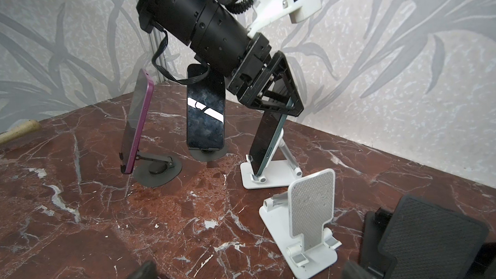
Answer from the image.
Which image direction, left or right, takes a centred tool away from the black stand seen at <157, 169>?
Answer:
right
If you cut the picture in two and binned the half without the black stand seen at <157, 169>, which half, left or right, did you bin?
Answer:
right
